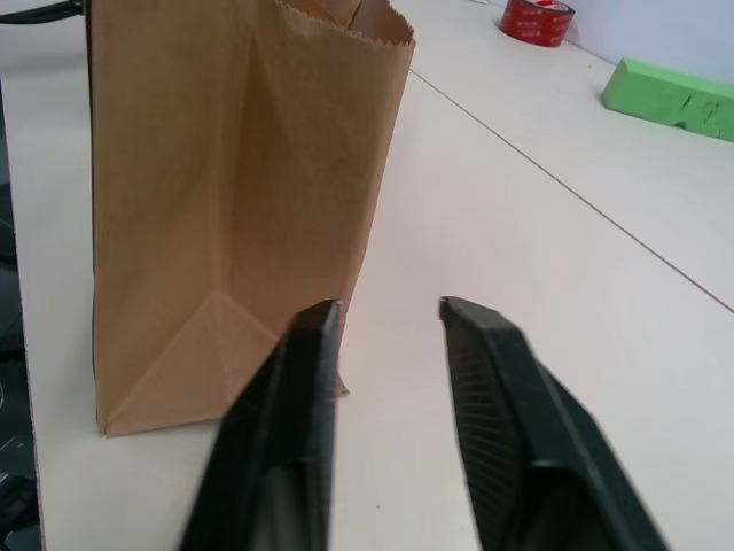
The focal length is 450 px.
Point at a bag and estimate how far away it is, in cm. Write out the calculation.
Location: (243, 114)
Opposite edges: (94, 217), (372, 217)
Size in pixels = 372 - 94 = 278 px
Real size ~ 7.6 cm
Depth = focal length * real size / size in pixels = 450 * 7.6 / 278 = 12.3 cm
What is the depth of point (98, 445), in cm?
15.6
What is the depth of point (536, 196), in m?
0.33
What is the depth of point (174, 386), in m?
0.16
